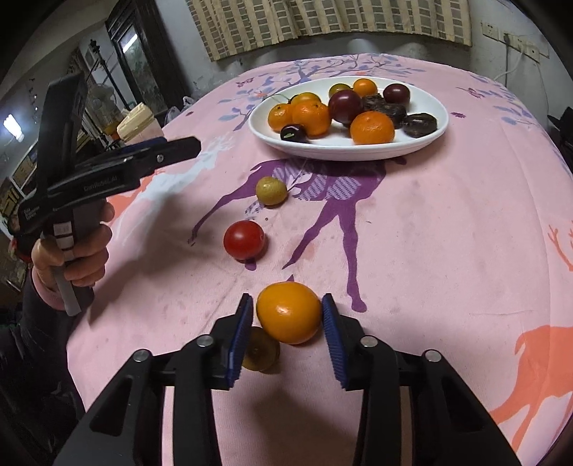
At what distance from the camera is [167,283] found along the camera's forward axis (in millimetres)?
174

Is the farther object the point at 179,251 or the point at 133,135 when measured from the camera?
the point at 133,135

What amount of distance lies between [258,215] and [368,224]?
0.095m

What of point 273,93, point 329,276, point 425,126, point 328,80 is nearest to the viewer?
point 329,276

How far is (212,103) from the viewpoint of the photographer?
0.468m

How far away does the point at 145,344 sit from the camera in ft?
0.465

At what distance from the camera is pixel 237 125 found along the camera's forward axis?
331 mm

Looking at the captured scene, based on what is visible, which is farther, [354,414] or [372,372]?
[354,414]

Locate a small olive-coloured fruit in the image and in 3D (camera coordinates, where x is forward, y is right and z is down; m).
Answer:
(261, 349), at (0.107, -0.014, 0.056)

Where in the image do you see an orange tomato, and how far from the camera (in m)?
(288, 312), 0.107 m

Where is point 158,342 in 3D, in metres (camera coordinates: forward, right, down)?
(0.141, -0.103, 0.078)

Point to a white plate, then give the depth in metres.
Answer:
[434,137], 0.151 metres

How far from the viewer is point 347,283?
0.136 meters

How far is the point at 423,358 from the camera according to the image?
0.063 metres

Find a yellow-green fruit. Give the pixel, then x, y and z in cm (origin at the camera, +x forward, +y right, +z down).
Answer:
[271,190], at (18.1, -1.4, -4.5)

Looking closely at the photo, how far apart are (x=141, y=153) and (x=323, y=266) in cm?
14.6

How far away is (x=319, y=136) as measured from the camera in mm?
232

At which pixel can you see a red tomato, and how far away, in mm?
(244, 239), 152 mm

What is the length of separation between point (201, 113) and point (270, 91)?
0.582 ft

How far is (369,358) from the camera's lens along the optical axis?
7.0cm

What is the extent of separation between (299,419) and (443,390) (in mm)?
81

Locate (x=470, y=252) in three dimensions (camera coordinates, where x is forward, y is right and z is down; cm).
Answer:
(11.6, 12.9, 0.6)
